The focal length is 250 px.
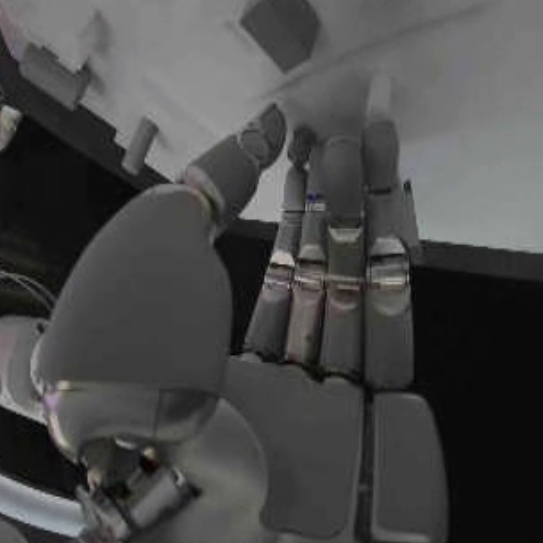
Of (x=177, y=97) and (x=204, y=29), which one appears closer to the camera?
(x=204, y=29)

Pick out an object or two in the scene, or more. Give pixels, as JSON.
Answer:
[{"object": "board", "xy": [515, 111]}]

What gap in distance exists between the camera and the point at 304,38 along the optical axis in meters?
0.06

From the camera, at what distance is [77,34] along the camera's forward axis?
0.07m

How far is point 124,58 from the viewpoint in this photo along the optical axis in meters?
0.11

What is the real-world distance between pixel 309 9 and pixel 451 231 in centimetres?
16.6

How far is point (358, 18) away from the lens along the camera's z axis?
2.24 inches

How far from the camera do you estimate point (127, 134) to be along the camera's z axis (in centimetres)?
20.1

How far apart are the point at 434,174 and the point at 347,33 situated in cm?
8.8

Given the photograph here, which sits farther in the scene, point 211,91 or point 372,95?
point 211,91

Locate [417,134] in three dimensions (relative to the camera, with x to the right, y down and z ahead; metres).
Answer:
(0.072, -0.049, 0.099)

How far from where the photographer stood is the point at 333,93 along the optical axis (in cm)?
9.8

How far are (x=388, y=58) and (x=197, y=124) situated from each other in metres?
0.14

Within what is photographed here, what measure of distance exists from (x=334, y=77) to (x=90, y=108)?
0.28m

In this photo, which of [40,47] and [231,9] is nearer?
[231,9]

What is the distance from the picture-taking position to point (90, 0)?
71mm

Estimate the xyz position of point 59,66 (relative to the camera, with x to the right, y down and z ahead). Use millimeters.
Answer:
(-162, -122, 111)

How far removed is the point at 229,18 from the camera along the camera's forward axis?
0.227ft
